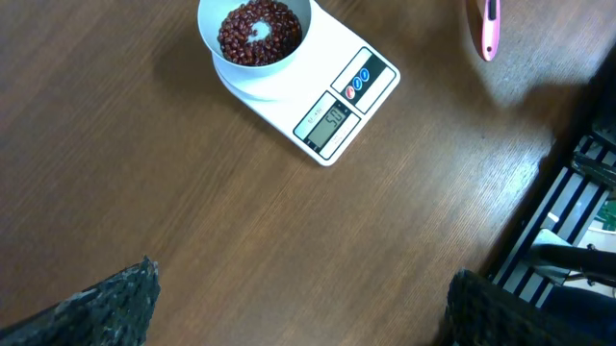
Q: Depth of the scale at [358, 94] from the viewer?
A: 383 mm
Q: Depth of the scoop at [489, 23] from the viewer?
A: 398 mm
Q: Depth of the point at [423, 129] from the viewer?
A: 395 mm
Q: Depth of the point at [487, 326] from the viewer?
A: 80 mm
Q: Depth of the beans at [257, 28] from the viewer?
A: 365 mm
Q: Depth of the point at [226, 308] from the viewer?
A: 369 mm
